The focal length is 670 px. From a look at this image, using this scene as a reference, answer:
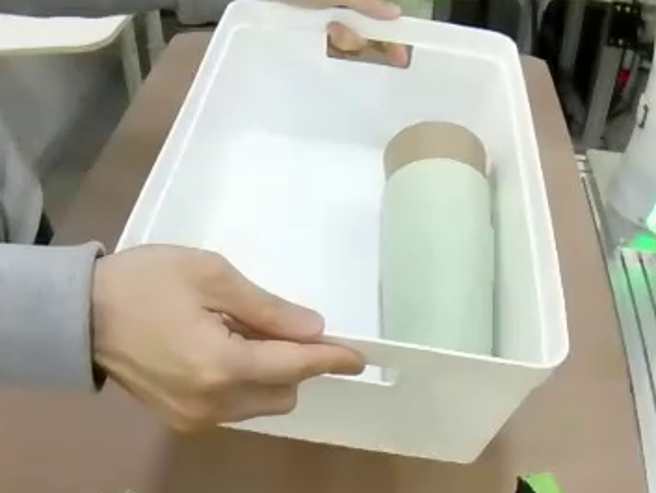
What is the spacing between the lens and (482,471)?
1.684 ft

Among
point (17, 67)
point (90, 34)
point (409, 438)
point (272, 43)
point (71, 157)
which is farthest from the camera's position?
point (71, 157)

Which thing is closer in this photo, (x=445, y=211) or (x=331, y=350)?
(x=331, y=350)

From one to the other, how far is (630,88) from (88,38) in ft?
6.750

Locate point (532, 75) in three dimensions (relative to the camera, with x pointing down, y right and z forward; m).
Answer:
(-0.265, 0.318, 0.993)

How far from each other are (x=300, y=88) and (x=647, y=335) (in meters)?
0.540

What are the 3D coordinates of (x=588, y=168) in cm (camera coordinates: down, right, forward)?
(-13.1, 42.5, 104.5)

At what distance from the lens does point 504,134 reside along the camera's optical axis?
0.546m

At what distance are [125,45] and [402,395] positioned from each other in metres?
1.136

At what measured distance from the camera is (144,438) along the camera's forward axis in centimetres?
52.8

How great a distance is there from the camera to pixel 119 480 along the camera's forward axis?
0.498 m

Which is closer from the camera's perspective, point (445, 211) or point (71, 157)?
point (445, 211)

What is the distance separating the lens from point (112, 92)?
107.43 inches

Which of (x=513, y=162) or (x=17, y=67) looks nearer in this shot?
(x=513, y=162)

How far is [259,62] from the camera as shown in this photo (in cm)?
59.9

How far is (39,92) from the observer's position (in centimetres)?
220.3

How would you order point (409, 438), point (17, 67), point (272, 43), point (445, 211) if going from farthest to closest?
point (17, 67)
point (272, 43)
point (445, 211)
point (409, 438)

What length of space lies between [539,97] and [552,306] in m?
0.639

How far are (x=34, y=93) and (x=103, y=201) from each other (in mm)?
1681

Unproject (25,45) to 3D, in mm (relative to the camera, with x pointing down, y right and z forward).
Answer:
(-373, -537, 1100)

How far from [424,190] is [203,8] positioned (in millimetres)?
260

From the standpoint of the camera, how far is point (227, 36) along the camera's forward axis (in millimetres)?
556

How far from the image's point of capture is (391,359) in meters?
0.356
